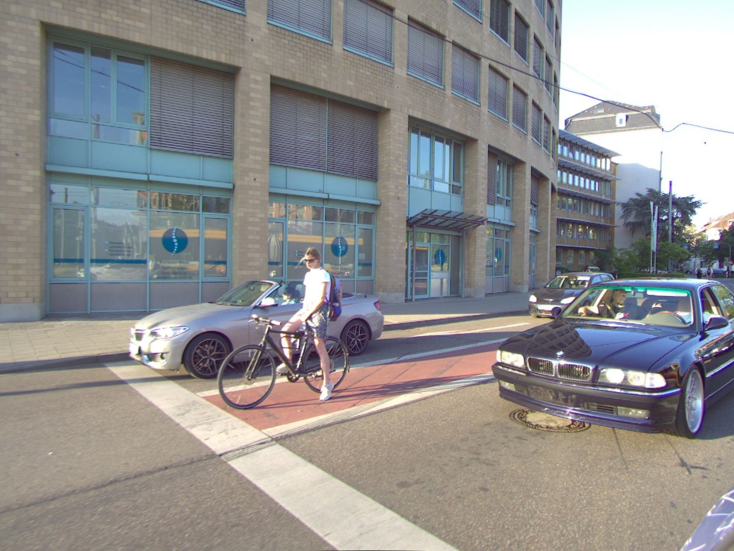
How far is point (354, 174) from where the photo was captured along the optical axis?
16.1 m

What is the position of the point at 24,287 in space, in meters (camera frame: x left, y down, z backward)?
(8.02, 0.27, -10.75)

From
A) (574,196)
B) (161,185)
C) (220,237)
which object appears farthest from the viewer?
(574,196)

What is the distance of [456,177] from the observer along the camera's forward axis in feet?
69.4

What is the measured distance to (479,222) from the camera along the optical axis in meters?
19.3

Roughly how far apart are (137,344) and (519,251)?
70.3 ft

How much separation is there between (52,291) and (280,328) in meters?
9.46

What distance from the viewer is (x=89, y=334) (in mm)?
9246

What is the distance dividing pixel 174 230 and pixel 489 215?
14.5 metres

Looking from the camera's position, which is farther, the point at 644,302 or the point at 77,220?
the point at 77,220

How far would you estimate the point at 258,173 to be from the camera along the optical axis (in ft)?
43.9

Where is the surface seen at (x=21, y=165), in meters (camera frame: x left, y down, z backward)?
(8.00, -2.44, -10.61)

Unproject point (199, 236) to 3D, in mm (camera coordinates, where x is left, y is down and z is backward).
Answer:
(4854, -1098, -13265)

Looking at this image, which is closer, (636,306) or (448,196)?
(636,306)

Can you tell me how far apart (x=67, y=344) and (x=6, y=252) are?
13.4 ft

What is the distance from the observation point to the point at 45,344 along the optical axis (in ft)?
26.8

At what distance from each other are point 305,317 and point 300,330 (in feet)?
0.55

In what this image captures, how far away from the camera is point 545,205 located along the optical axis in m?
28.9

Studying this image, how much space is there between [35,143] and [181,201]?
5062mm

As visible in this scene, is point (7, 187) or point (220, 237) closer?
point (7, 187)

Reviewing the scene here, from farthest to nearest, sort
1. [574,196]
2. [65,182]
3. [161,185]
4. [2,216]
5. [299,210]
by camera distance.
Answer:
1. [574,196]
2. [299,210]
3. [161,185]
4. [65,182]
5. [2,216]

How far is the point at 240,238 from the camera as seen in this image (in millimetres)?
13150

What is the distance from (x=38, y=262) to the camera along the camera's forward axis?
10820mm
